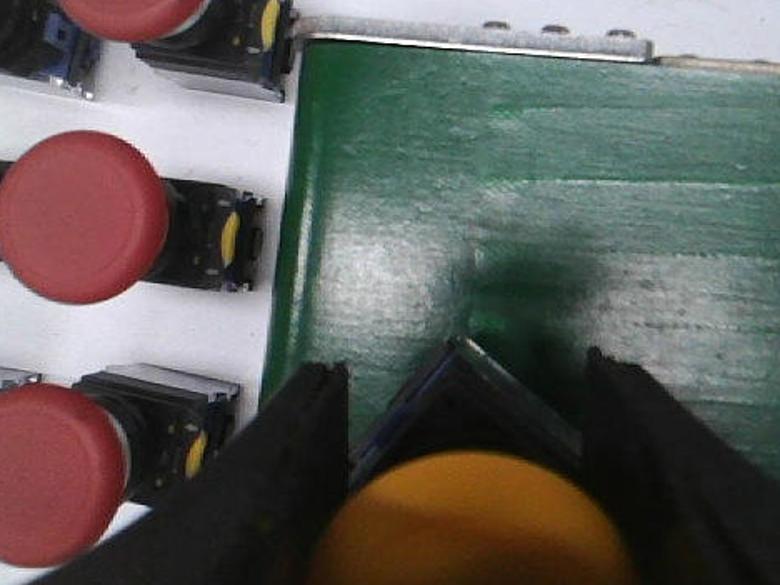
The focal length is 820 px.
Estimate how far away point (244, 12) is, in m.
0.217
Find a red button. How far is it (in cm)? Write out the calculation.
Position in the image: (82, 209)
Edges: (10, 268), (151, 167)
Apparent size = √((151 − 10)² + (268 − 167)²) = 173 px
Real size ≈ 3.8 cm
Distance = focal length × real size ÷ apparent size = 820 × 3.8 ÷ 173 = 18.0 cm
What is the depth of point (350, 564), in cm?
9.6
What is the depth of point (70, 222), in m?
0.179
